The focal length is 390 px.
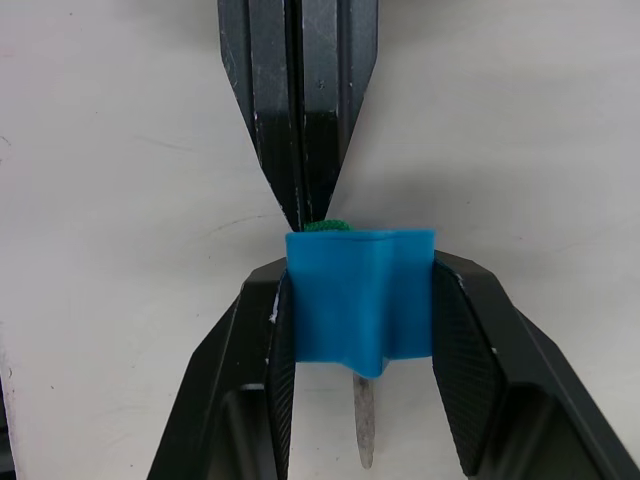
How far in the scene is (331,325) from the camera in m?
0.082

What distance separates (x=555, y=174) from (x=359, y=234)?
0.061 meters

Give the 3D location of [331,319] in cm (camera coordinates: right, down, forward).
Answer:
(0.3, 1.7, 8.2)

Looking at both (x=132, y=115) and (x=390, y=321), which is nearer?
(x=390, y=321)

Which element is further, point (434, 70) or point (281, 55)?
point (434, 70)

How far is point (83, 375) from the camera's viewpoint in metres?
0.106

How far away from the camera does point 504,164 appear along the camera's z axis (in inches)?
4.04

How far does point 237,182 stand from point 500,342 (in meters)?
0.074

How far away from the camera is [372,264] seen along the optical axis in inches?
3.10

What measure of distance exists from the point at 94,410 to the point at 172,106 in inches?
3.37

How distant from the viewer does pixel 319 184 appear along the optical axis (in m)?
0.088

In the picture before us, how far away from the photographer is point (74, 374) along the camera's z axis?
10.7 centimetres

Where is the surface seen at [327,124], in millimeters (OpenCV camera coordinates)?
(2, -23, 82)

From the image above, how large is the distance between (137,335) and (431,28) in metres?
0.114

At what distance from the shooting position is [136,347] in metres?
0.106

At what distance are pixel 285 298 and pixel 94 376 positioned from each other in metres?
0.067

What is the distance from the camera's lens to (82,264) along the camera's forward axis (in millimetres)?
107

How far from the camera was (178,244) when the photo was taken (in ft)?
0.347

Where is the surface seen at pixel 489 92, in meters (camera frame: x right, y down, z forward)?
(0.045, -0.038, 0.103)

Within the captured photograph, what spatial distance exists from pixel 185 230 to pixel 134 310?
0.026 m

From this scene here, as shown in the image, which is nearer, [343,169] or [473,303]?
[473,303]
